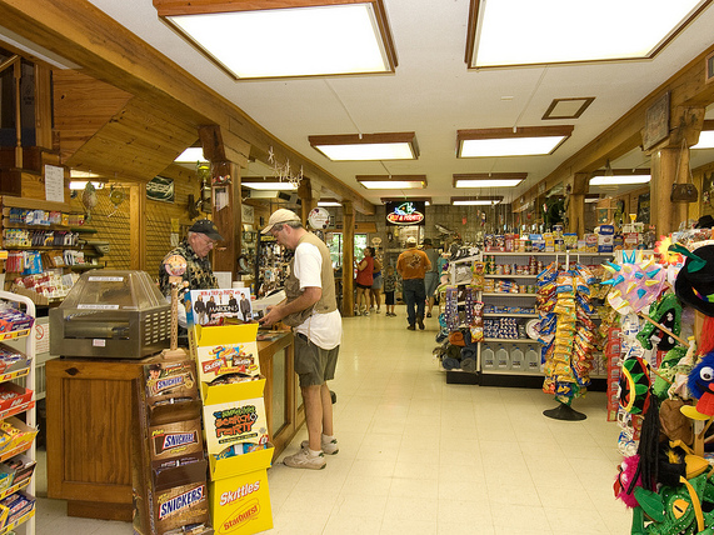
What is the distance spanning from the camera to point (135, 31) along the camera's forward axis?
3615 millimetres

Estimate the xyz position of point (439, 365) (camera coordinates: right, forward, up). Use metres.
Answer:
(1.10, 6.87, -1.31)

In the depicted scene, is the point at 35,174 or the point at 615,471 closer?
the point at 615,471

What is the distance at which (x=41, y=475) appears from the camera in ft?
11.3

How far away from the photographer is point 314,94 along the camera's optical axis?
506 centimetres

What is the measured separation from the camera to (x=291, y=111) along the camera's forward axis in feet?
18.7

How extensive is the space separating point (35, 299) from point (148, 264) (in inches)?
152

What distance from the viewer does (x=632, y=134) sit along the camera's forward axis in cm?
580

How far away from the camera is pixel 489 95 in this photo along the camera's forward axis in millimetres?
5109

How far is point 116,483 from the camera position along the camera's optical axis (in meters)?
2.86

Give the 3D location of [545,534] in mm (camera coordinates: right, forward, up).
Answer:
(1011, 2765, -1431)

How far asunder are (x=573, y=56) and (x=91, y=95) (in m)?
4.22

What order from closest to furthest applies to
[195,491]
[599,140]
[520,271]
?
[195,491] < [520,271] < [599,140]

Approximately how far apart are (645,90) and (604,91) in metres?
0.40

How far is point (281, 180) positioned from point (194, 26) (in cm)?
670

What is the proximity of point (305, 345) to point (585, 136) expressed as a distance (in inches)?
213

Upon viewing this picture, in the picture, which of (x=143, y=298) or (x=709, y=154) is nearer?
(x=143, y=298)

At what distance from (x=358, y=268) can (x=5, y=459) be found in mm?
10424

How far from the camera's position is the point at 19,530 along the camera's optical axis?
2.45 m

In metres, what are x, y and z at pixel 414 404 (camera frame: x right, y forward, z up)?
(0.58, 5.18, -1.38)

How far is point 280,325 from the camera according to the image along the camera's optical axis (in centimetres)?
448

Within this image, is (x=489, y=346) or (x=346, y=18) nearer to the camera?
(x=346, y=18)

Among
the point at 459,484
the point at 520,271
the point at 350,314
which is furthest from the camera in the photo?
the point at 350,314
